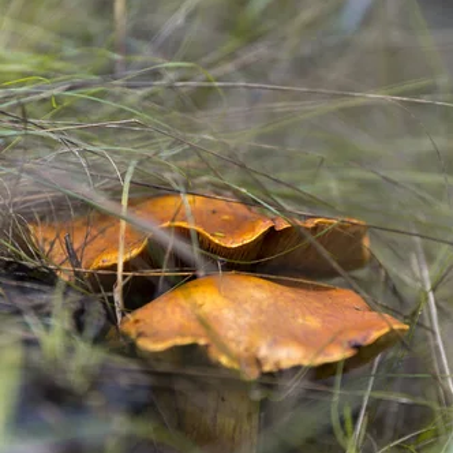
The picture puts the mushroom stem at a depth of 13.5 inches.
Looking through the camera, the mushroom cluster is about 12.7 inches away.
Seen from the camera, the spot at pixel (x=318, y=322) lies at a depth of 12.7 inches.
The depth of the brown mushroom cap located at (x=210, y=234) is 13.5 inches.
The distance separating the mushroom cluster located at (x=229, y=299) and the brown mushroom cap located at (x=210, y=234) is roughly 1.0 inches.
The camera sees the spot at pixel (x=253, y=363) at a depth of 12.2 inches.
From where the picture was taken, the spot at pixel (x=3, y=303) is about 13.4 inches away.
